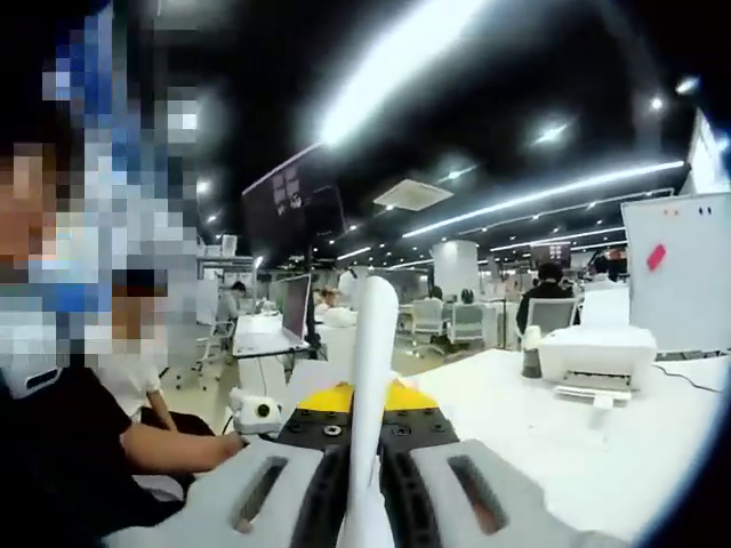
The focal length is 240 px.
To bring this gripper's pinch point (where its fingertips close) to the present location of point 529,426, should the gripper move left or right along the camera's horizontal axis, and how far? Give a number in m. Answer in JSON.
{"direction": "right", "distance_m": 0.354}

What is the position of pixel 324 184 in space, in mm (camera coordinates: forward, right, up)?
(755, -139, 312)

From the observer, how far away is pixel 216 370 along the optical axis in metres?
2.488

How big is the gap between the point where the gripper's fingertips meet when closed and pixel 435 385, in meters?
0.704

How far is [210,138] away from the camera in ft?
6.636

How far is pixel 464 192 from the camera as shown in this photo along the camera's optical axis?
361.1cm

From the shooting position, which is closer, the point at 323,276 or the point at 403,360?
the point at 403,360

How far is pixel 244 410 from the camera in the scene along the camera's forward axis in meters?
0.296

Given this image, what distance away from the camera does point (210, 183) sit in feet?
9.509

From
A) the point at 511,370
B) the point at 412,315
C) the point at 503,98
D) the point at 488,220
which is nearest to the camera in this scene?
the point at 511,370

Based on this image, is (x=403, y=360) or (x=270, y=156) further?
(x=403, y=360)

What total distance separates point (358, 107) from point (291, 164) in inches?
56.16

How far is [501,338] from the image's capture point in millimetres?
3228

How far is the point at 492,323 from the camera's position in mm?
3124

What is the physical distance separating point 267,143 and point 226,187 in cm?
126.8

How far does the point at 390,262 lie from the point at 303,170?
4.962 metres

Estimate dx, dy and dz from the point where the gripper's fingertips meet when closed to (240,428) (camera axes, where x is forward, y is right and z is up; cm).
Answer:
(15.8, -20.9, -18.2)

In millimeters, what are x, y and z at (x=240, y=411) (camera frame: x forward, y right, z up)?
(299, -199, -212)

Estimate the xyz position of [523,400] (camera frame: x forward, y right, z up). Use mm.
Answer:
(496, 433, -338)

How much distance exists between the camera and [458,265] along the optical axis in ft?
16.852

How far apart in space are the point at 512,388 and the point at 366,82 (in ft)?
6.986

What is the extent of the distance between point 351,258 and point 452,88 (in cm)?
410.9

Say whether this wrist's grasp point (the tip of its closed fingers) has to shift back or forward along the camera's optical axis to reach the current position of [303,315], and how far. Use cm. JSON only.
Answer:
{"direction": "forward", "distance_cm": 68.0}

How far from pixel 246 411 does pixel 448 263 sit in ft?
17.468

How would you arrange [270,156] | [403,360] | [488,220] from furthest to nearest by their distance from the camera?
1. [488,220]
2. [403,360]
3. [270,156]

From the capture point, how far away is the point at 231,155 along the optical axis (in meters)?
2.423
